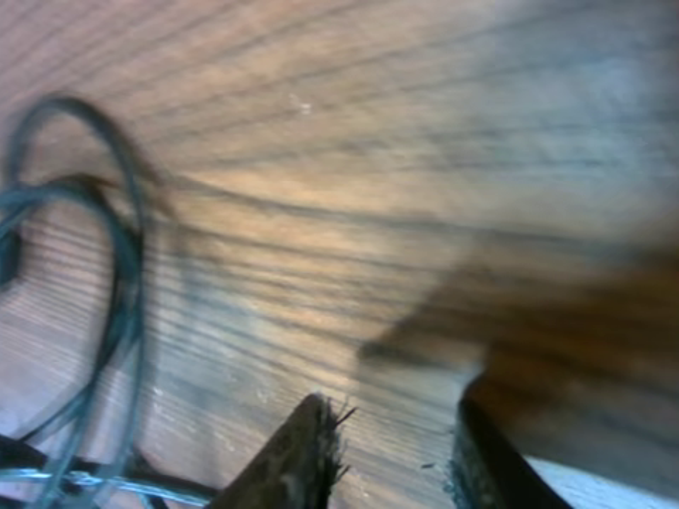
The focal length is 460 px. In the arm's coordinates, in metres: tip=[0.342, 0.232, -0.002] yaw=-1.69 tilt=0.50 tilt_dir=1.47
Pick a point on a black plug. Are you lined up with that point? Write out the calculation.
Black plug: at (0, 266)
Spot straight below the gripper: (418, 394)
Gap right in the picture ≈ -0.213 m
Gap up in the picture ≈ -0.021 m, ignoring height (the point only appears above the landing spot because of the viewpoint)
Picture right, in the arm's axes = (cos(yaw), sin(yaw)) = (cos(-1.69), sin(-1.69)) = (-0.119, -0.993)
Picture up, in the arm's axes = (-sin(yaw), cos(yaw)) = (0.993, -0.119)
Move = gap right × picture right + gap up × picture up = -0.213 × (-0.119, -0.993) + (-0.021) × (0.993, -0.119) = (0.004, 0.214) m
Target = tip + move = (0.342, 0.232) + (0.004, 0.214) = (0.346, 0.446) m
Length of the move = √(0.004² + 0.214²) = 0.214 m
Lined up (within 0.02 m)? 0.214 ≥ 0.02, so no
